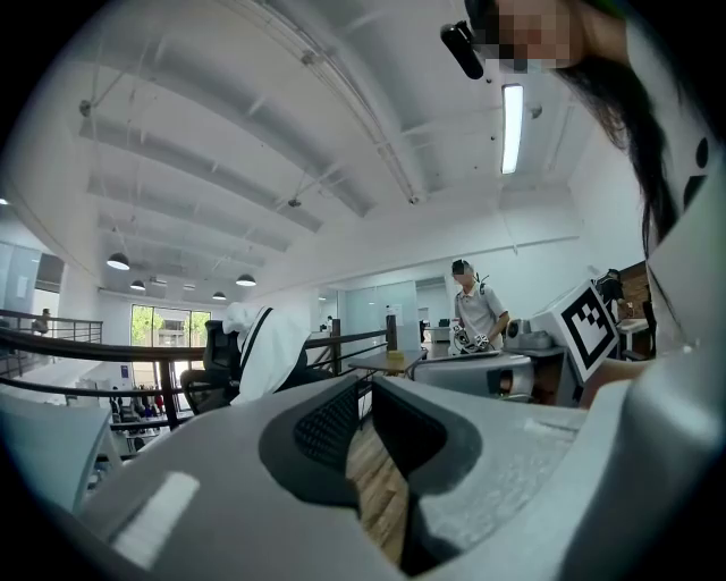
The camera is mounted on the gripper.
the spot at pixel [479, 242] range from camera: 262.2 centimetres
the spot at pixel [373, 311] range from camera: 511.7 centimetres
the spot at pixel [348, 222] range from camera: 385.7 centimetres
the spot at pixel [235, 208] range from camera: 300.6 centimetres
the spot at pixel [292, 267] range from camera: 471.7 centimetres
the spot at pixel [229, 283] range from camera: 566.8 centimetres
